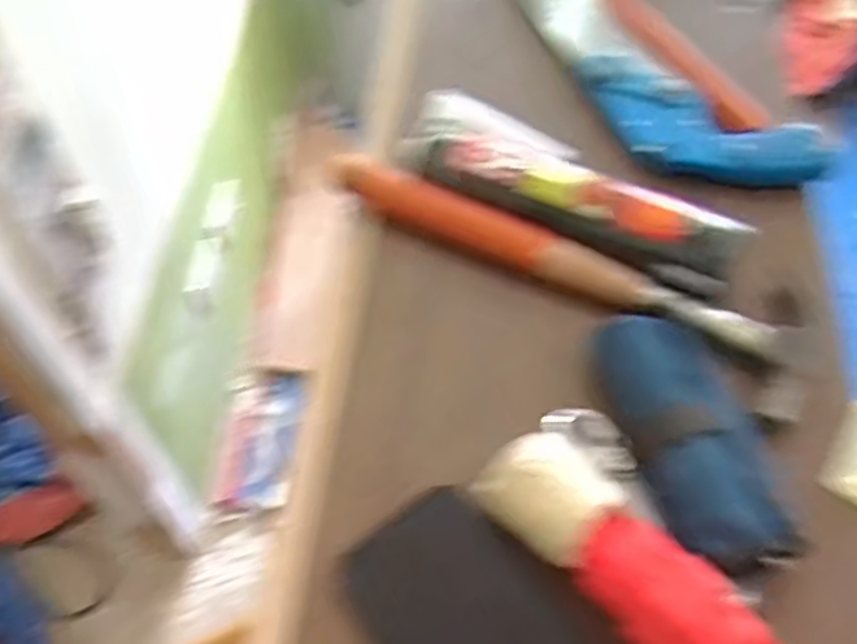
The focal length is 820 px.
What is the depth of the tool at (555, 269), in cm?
52.4
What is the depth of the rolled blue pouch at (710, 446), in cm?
44.6
